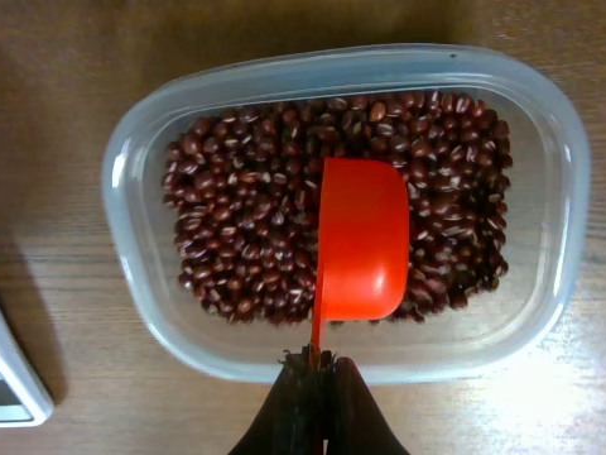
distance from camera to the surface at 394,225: 12.4 cm
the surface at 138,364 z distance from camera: 27.4 cm
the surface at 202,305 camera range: 18.0 cm
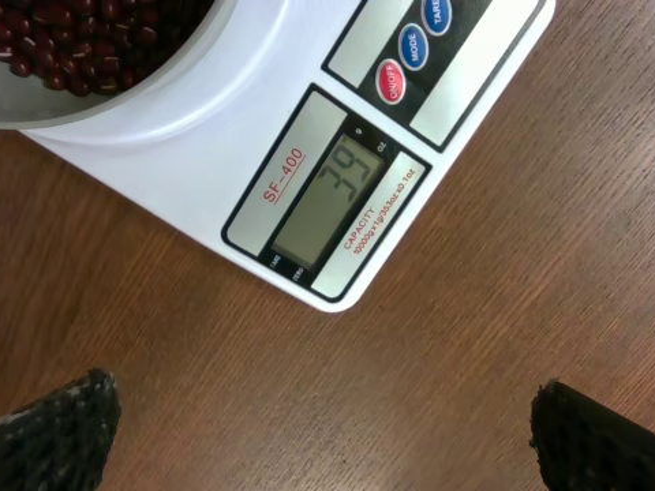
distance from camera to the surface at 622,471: 7.0 cm
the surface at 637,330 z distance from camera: 20.0 cm
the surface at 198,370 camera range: 20.8 cm
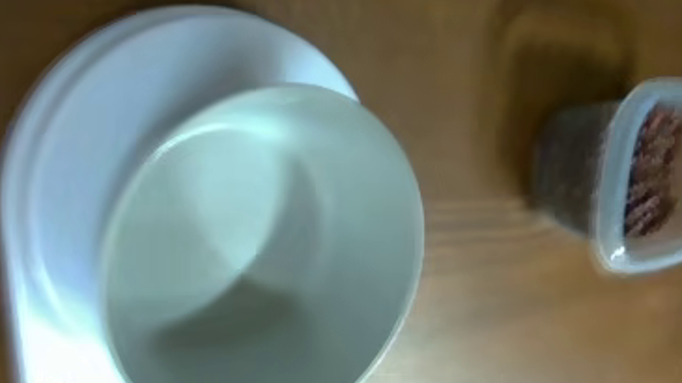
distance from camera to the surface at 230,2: 26.5 cm
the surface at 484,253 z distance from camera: 39.3 cm
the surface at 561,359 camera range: 47.5 cm
